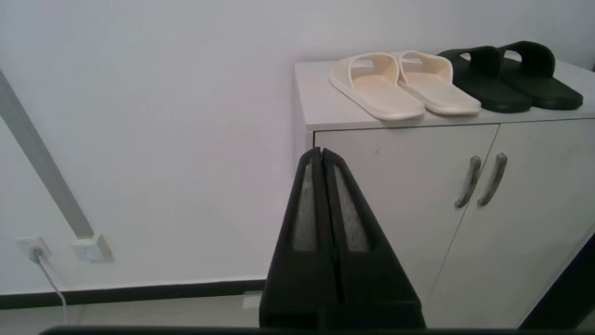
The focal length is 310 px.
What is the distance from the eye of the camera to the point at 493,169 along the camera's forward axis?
1.203 ft

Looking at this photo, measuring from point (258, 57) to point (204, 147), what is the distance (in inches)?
7.88

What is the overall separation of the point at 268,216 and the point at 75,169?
1.294 ft

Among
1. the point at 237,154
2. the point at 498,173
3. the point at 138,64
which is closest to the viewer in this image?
the point at 498,173

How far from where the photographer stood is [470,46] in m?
0.525

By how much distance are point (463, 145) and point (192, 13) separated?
0.421m

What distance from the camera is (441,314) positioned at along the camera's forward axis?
0.565 meters

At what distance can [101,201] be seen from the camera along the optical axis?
0.631m

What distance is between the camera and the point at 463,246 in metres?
0.448

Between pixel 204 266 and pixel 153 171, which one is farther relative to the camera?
pixel 204 266

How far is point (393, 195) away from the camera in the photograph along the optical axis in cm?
37.4

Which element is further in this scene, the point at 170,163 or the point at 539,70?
the point at 170,163

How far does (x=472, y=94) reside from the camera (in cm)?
35.3

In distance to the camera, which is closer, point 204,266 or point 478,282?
point 478,282

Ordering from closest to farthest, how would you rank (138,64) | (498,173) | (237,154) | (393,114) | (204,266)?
(393,114), (498,173), (138,64), (237,154), (204,266)

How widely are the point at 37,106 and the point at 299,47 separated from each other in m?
0.456

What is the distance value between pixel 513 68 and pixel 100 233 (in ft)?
2.750

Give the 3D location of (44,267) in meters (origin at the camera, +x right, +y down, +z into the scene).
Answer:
(-0.606, 0.232, 0.724)

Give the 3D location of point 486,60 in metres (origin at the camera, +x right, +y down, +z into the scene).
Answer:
(0.254, -0.148, 0.397)

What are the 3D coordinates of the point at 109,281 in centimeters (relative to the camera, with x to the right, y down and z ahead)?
(-47.9, 28.3, 77.3)

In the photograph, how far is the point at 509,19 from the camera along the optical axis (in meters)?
0.508

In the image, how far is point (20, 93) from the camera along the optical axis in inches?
19.61

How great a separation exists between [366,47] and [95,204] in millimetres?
621
